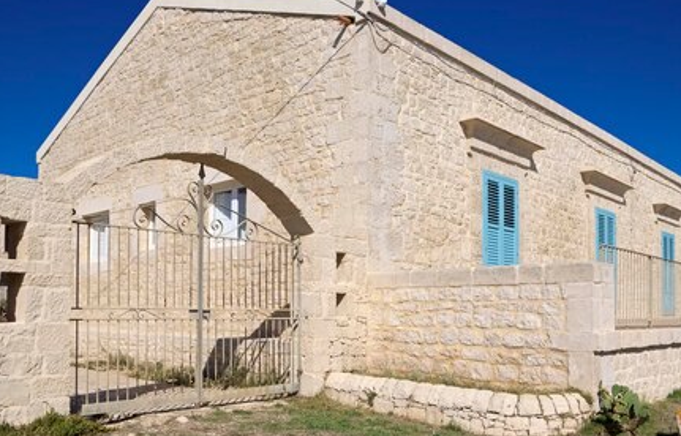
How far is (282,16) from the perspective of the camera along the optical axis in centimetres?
1079

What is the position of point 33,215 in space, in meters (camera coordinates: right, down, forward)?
(-2.92, -0.02, 6.45)

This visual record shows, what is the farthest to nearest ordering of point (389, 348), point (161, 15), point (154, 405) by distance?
1. point (161, 15)
2. point (389, 348)
3. point (154, 405)

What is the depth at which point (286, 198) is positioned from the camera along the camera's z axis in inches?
341

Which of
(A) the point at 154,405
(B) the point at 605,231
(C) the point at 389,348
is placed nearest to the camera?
(A) the point at 154,405

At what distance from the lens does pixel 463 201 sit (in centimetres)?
1119

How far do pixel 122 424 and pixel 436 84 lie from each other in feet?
22.9

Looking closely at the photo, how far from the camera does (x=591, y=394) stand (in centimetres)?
716

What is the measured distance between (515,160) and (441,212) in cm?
274

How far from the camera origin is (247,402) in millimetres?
8307

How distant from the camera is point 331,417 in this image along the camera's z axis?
7.55 meters

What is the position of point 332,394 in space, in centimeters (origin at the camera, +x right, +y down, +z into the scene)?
(-10, 227, 855)

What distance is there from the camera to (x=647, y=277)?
925cm

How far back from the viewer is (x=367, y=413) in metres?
7.96

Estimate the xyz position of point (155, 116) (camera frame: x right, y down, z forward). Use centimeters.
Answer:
(-359, -198, 1322)

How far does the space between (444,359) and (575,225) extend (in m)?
7.33

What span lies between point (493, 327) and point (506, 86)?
19.9 ft

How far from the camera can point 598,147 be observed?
620 inches

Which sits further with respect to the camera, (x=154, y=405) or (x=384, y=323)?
(x=384, y=323)

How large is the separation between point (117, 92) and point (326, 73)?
6321 mm

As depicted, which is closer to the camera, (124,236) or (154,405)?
(154,405)

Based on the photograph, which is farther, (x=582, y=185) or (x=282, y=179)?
(x=582, y=185)

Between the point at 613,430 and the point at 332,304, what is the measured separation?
3.71 metres
